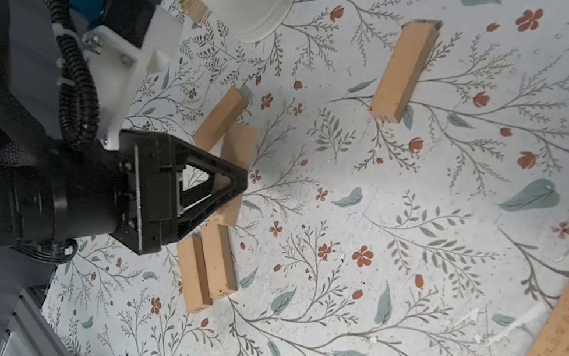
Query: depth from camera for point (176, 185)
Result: Approximately 240 millimeters.
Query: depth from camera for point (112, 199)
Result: Approximately 231 millimeters.
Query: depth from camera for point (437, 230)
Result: Approximately 294 millimeters.
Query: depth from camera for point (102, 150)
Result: Approximately 240 millimeters.
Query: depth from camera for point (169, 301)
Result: Approximately 428 millimeters.
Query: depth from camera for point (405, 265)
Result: Approximately 298 millimeters.
